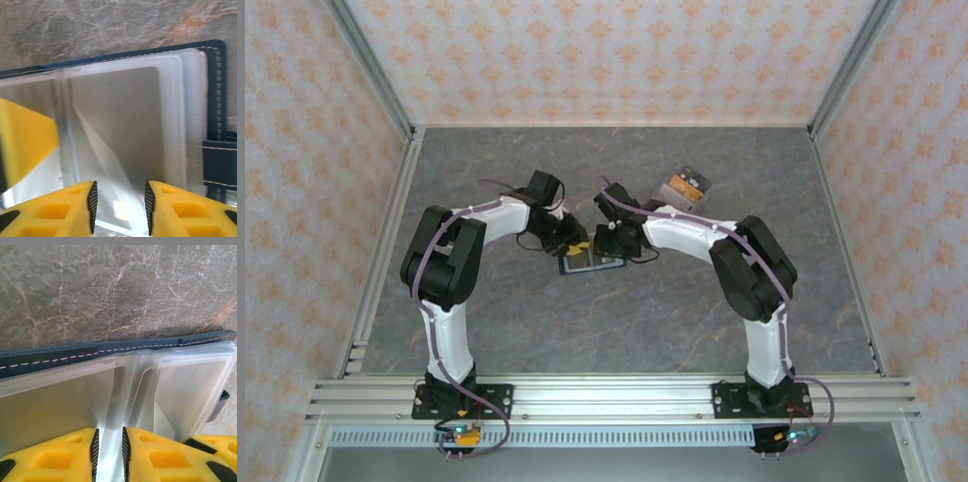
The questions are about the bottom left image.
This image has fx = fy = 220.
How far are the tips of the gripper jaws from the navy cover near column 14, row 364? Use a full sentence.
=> Distance from the claw tips to the navy cover near column 14, row 364 is estimated at 5.3 cm.
